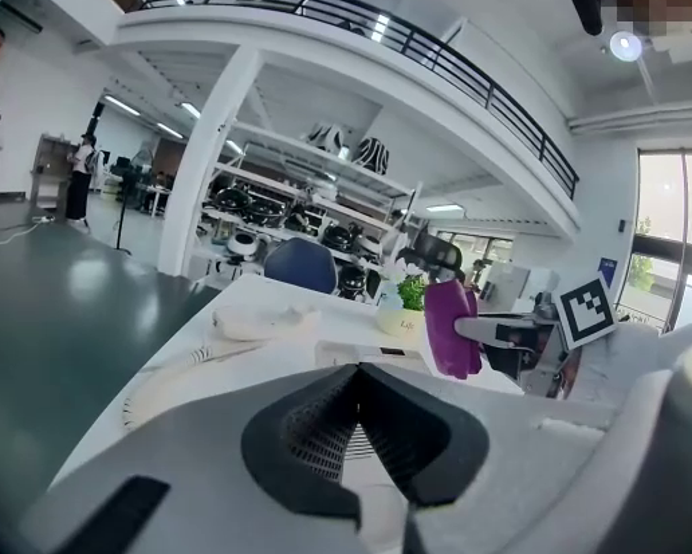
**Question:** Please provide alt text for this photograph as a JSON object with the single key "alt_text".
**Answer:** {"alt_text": "Wide-angle view from above a gripper over a white table in a spacious workshop, with stocked shelves and a railed mezzanine in the background."}

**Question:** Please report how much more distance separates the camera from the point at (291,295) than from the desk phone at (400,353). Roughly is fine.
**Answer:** Approximately 27 cm.

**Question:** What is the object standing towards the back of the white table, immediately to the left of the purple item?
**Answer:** It is a small potted plant with green foliage in a pale yellow pot.

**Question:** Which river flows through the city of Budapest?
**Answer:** The Danube flows through Budapest.

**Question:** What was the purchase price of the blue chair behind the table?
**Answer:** The purchase price of the chair cannot be determined from the photograph.

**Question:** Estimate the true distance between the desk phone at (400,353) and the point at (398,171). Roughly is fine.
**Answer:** Approximately 398 cm.

